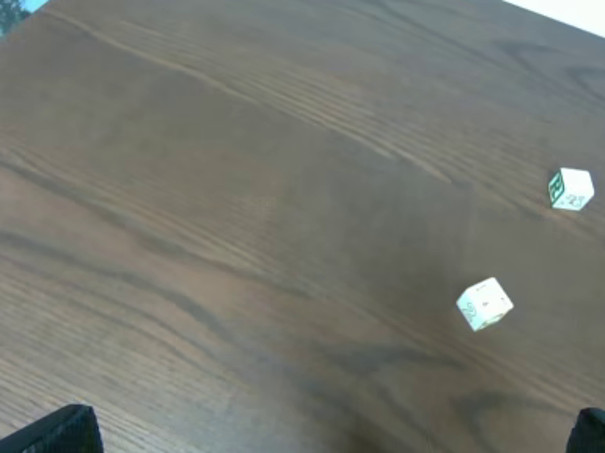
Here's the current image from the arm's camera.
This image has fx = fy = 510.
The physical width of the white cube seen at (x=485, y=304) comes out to 3.8 cm.
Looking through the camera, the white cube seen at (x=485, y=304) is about 42.5 cm away.
